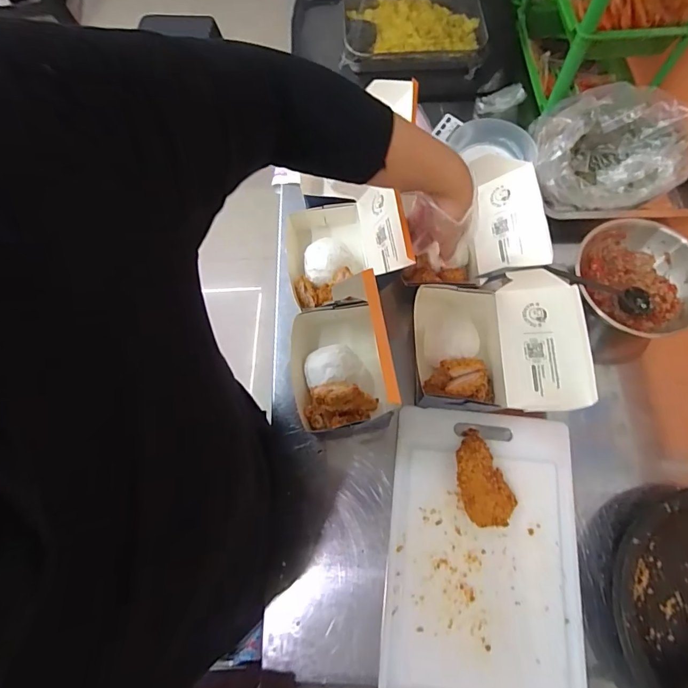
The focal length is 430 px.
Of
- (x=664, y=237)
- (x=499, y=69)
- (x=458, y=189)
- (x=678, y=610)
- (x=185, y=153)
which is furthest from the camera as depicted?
(x=499, y=69)

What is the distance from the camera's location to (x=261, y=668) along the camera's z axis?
1.801 feet

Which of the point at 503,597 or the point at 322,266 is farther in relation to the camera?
the point at 322,266

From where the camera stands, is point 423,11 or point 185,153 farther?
point 423,11

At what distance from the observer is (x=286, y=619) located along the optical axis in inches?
22.82

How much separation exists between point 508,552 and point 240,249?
0.671 meters

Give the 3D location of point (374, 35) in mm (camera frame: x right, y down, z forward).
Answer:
(65, -636, 829)

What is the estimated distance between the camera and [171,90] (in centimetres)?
29.9

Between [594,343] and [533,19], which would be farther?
[533,19]

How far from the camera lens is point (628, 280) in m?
0.664

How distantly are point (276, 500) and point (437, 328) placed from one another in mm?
337

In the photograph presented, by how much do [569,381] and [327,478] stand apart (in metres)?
0.362

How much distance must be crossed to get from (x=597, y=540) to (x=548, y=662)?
16.2cm

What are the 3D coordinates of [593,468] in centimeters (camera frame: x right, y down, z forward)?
(63.4, 31.1, 106.2)

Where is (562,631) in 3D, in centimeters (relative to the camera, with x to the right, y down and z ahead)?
(27.1, 35.2, 53.6)

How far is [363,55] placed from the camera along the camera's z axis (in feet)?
2.719

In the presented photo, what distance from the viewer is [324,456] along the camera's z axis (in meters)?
0.632

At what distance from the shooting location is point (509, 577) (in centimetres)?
55.5

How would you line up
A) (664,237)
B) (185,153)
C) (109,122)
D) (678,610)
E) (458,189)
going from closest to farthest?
(109,122), (185,153), (458,189), (678,610), (664,237)

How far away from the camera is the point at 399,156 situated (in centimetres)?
44.4

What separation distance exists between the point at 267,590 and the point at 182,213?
0.471m

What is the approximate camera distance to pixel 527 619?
0.540 m

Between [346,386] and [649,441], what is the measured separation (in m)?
0.711
